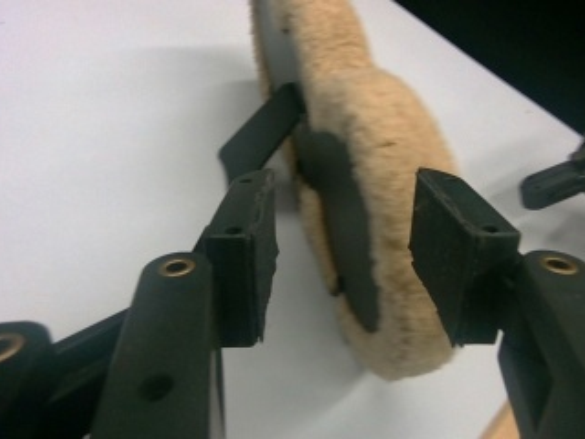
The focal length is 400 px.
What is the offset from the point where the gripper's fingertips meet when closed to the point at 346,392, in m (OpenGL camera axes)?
(0.014, -0.087, -0.081)

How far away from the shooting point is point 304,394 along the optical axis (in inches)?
7.17

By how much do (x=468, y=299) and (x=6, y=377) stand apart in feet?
0.26

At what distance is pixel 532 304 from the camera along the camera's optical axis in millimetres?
65

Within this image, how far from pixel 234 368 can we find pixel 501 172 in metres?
0.33

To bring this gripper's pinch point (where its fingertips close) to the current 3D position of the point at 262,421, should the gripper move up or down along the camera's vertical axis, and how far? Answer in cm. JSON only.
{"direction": "down", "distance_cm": 9.1}

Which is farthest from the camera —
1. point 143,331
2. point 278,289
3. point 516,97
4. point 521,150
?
point 516,97

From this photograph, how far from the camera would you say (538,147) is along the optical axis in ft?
1.47

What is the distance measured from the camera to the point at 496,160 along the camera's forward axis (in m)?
0.40

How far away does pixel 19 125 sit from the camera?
0.796 ft

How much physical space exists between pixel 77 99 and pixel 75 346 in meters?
0.25

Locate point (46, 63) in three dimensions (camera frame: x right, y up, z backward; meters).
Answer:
(-0.171, 0.109, -0.288)

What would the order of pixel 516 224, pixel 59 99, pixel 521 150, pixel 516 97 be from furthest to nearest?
1. pixel 516 97
2. pixel 521 150
3. pixel 516 224
4. pixel 59 99

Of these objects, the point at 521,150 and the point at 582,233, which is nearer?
the point at 582,233

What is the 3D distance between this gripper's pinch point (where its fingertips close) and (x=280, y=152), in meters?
0.20

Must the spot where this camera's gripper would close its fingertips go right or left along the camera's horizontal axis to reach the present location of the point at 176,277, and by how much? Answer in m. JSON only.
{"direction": "left", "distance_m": 0.033}

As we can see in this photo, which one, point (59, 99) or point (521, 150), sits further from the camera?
point (521, 150)

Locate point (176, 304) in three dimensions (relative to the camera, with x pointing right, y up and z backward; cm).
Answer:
(-1.9, -1.4, -6.7)

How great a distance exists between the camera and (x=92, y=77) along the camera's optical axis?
0.29m

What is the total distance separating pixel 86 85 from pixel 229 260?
0.864 feet

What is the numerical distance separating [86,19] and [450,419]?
396 mm

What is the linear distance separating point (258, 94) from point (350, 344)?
23.0cm

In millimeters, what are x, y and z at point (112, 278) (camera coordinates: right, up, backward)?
(-85, -28, -195)

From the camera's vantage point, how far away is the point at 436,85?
481 millimetres

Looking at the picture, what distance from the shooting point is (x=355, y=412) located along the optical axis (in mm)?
183

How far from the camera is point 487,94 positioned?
512 mm

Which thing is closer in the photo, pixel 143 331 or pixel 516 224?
pixel 143 331
